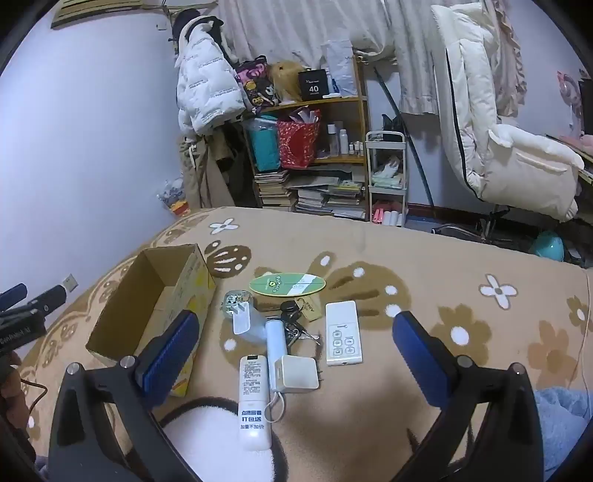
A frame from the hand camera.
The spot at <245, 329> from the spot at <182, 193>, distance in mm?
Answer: 1332
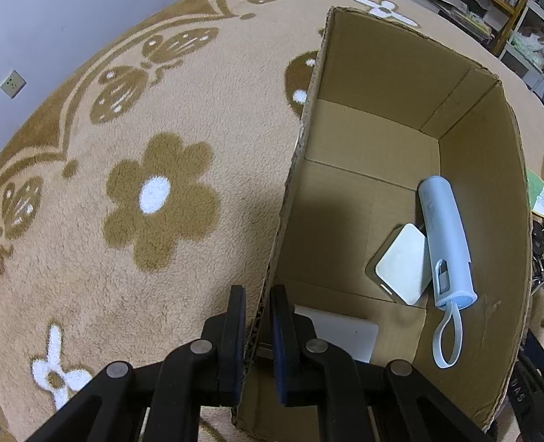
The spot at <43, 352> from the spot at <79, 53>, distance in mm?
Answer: 419
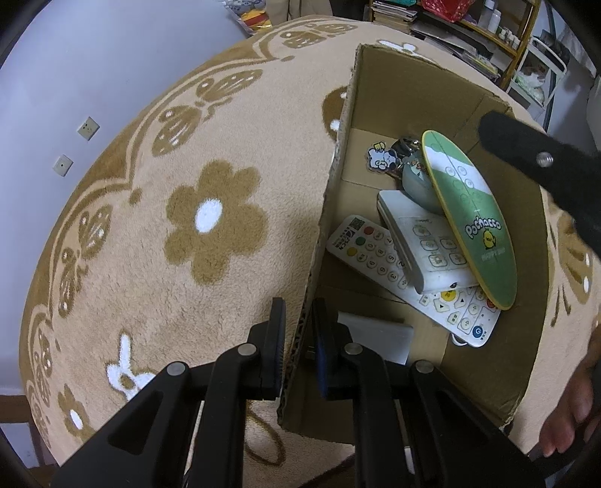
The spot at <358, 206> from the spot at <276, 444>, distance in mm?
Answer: 234
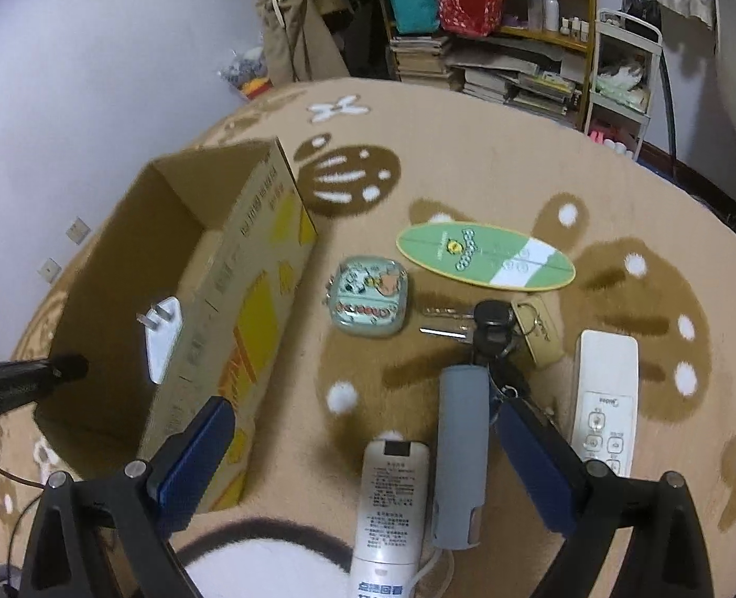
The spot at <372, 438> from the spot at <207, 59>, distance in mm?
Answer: 1389
